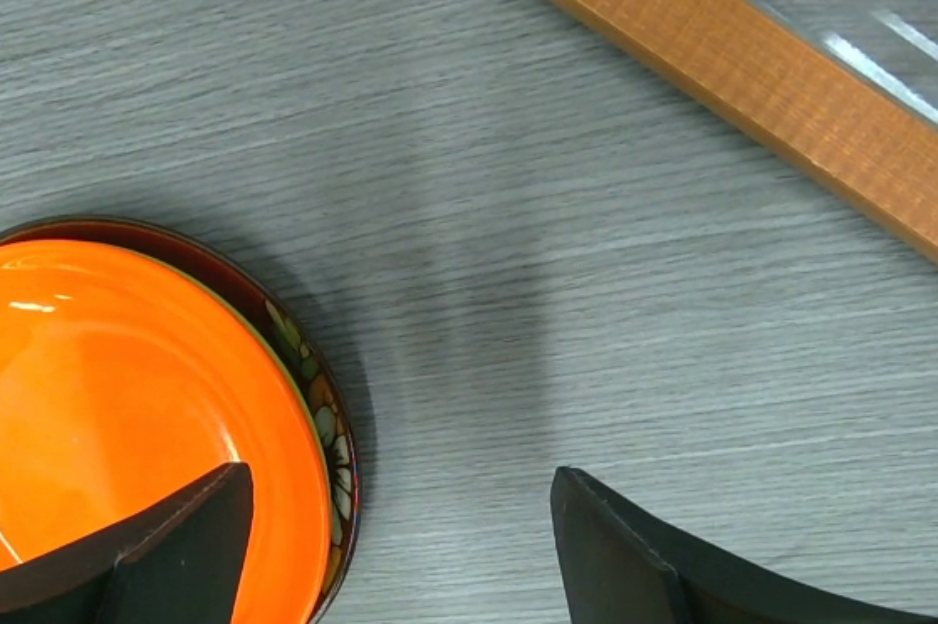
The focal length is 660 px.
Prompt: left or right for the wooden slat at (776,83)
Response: Right.

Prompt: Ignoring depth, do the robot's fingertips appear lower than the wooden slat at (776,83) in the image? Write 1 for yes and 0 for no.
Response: 1.

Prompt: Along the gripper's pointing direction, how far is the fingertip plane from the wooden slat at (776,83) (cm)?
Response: Around 6.9 cm.

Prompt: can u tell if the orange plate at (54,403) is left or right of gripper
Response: Left.

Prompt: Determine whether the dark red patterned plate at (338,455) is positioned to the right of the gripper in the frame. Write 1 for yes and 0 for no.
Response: 0

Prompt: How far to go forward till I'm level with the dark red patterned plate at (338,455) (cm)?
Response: Around 2.8 cm.

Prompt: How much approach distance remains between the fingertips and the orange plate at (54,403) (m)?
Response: Around 0.048 m.

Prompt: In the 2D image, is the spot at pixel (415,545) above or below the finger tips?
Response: Below.

